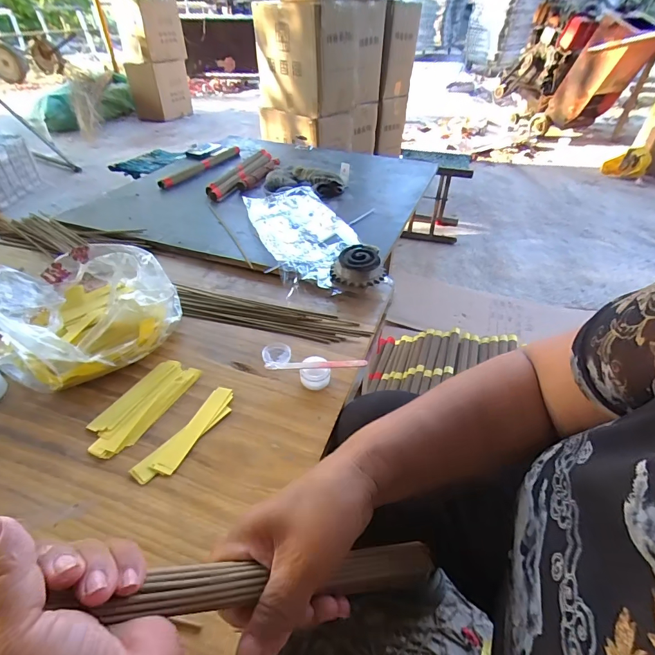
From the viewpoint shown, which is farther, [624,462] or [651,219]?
[651,219]

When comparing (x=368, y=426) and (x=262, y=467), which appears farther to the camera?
(x=262, y=467)

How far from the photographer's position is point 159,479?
1.214 ft

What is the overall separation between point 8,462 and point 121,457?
0.113 meters

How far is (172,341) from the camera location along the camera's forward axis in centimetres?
52.5

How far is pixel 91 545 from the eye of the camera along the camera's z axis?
0.186m

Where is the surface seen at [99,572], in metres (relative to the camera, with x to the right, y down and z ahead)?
(-0.103, 0.111, 0.170)

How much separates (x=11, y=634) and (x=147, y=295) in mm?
393

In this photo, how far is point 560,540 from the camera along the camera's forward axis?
0.670ft

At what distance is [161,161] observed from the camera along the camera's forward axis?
64.31 inches

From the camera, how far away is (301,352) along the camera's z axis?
511mm

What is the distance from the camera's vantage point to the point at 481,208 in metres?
1.878

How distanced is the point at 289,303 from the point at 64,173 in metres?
2.352

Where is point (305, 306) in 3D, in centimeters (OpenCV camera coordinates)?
(-3.4, -3.2, 58.6)

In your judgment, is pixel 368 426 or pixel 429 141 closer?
pixel 368 426

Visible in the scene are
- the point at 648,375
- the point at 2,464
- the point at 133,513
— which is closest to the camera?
the point at 648,375

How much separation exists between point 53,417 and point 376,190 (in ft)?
2.532

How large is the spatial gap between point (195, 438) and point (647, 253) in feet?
6.024

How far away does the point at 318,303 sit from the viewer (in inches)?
23.41

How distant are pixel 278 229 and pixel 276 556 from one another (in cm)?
58.2

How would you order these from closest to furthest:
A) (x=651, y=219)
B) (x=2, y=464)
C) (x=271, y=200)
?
1. (x=2, y=464)
2. (x=271, y=200)
3. (x=651, y=219)

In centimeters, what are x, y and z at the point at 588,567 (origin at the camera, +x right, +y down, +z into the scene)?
(12.3, 11.3, 18.2)

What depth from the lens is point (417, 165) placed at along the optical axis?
103.9cm
